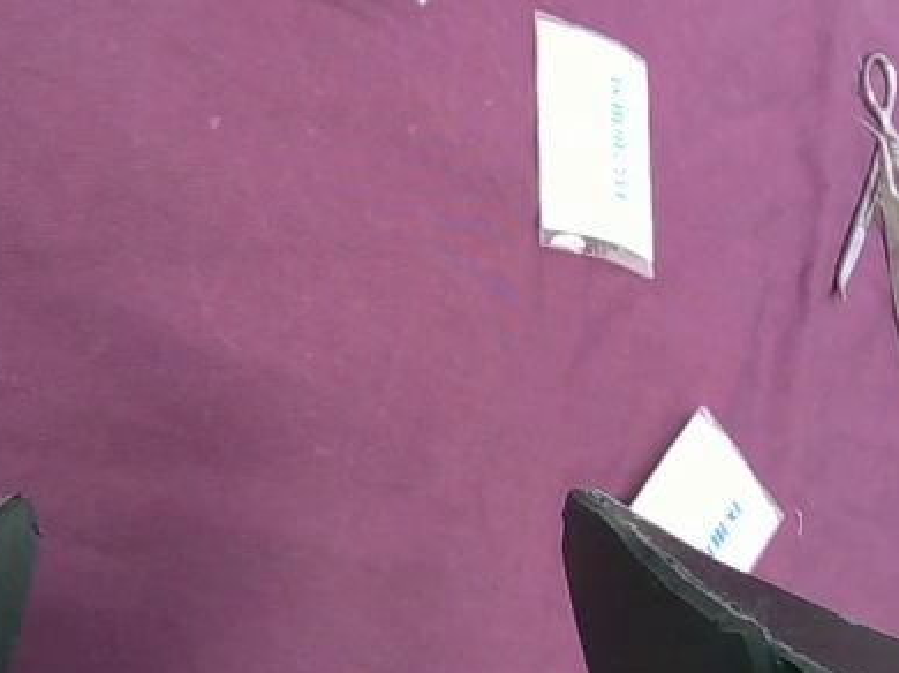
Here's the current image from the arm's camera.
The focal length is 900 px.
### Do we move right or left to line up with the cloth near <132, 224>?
Left for the cloth near <132, 224>.

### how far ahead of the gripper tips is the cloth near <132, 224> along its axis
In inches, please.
Around 2.5 in to go.

